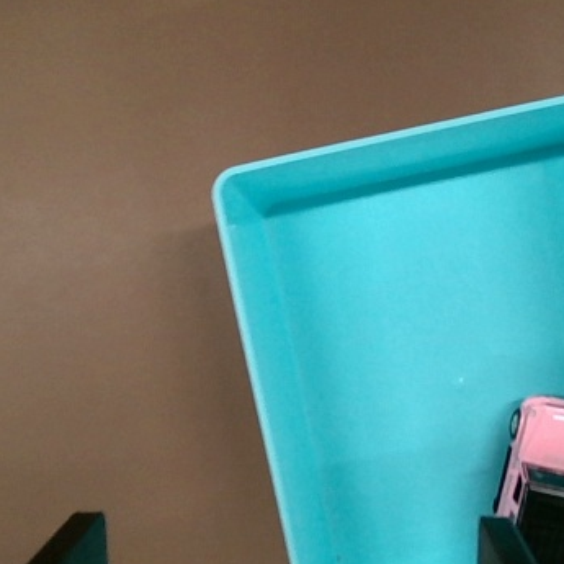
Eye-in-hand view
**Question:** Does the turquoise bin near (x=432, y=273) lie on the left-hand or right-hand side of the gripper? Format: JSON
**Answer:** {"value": "right"}

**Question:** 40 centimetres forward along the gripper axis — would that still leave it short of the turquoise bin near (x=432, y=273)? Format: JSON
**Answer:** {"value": false}

